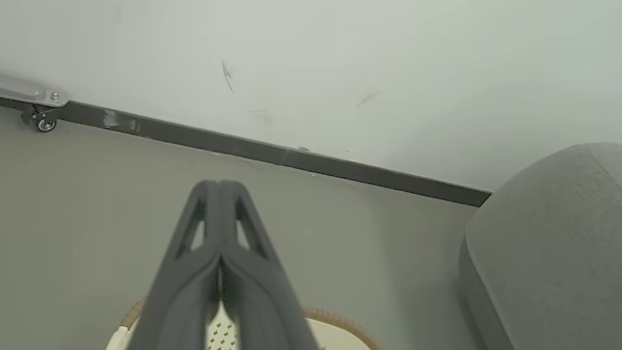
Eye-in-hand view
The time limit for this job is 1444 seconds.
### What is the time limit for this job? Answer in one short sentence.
The time limit is 1444 seconds.

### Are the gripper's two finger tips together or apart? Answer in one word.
Together

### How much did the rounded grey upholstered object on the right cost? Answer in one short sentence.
I can't tell its price from the photo.

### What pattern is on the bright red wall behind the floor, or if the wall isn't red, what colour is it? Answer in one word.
White

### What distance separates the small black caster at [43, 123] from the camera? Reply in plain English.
Approximately 77 cm.

